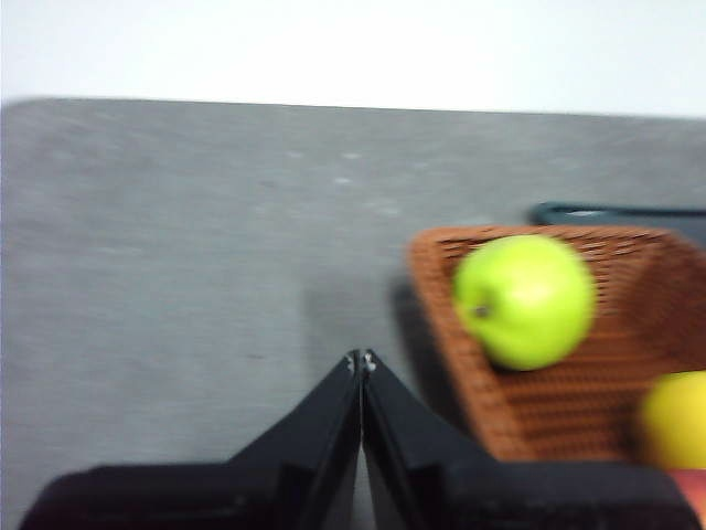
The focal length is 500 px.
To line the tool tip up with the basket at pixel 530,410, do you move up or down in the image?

Down.

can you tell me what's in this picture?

a black gripper is over a grey table, with a brown basket on the right holding a green apple and a yellow item, plus a bit of something red at the corner.

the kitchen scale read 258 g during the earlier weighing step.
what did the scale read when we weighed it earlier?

258 g

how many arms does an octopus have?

an octopus has eight arms.

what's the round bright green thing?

a green apple

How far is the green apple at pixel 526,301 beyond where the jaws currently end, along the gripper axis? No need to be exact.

11 centimetres.

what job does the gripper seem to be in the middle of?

it looks like it's picking up fruit from a basket or putting fruit into it.

